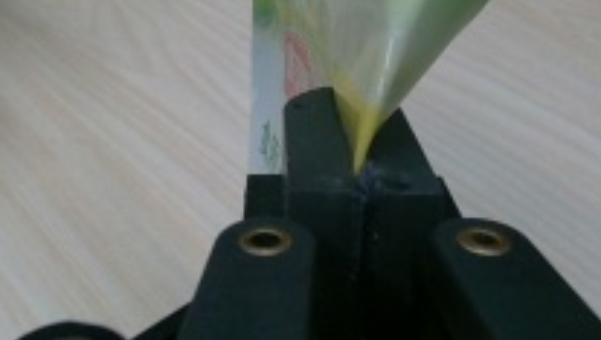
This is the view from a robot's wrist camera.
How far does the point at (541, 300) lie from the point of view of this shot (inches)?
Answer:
2.5 in
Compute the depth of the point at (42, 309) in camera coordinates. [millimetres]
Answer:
311 mm
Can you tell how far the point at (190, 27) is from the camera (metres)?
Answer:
0.393 m
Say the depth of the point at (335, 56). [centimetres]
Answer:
10.8 cm
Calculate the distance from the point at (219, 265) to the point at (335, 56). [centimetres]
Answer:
5.1 cm
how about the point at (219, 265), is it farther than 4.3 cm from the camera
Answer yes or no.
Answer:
yes
